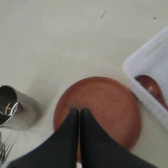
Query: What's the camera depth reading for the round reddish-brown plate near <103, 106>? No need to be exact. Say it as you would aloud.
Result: three hundred seventeen millimetres
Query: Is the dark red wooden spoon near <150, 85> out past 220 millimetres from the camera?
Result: yep
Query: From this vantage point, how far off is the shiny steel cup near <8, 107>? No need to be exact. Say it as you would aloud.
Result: three hundred twenty-eight millimetres
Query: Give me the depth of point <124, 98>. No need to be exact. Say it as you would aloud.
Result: three hundred nine millimetres
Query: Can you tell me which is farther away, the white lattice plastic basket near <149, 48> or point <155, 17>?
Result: point <155, 17>
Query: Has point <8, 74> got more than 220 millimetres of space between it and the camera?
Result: yep
